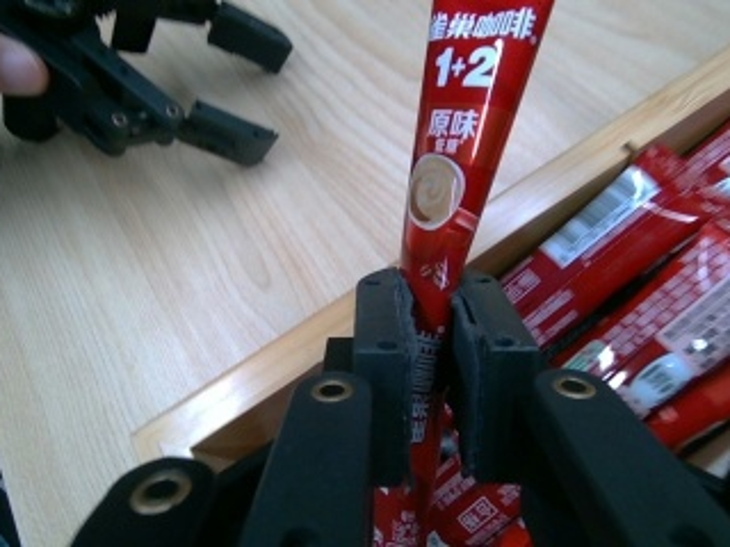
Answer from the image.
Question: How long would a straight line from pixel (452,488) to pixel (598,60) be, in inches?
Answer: 9.1 in

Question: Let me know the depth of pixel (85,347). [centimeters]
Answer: 21.9 cm

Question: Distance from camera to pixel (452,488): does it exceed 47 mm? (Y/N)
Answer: Y

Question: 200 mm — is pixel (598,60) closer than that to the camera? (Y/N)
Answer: N

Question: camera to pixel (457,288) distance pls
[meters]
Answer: 0.094 m

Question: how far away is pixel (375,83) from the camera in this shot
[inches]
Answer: 10.3 in

